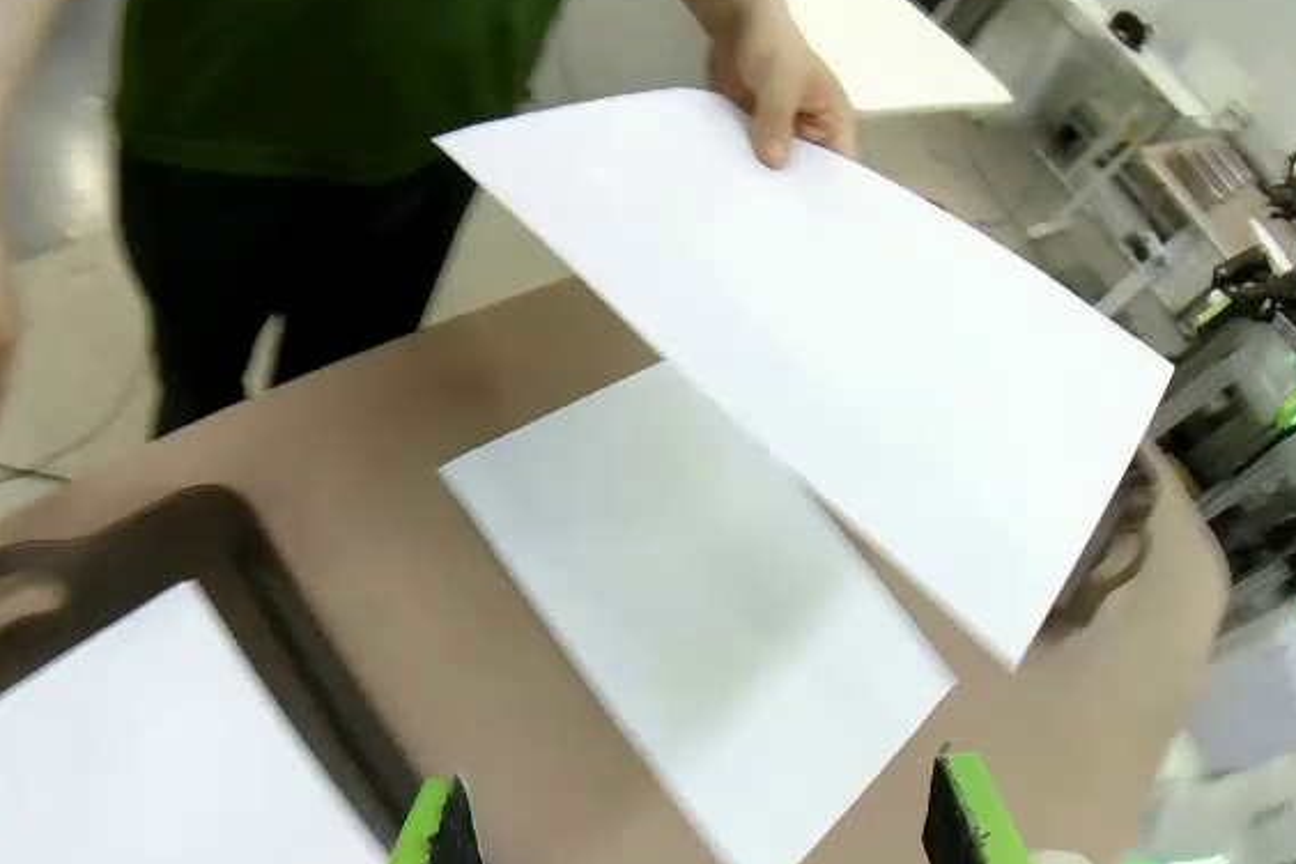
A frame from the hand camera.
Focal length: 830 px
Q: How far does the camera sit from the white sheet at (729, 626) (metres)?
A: 0.482 m
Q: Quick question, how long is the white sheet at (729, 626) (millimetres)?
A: 292 mm
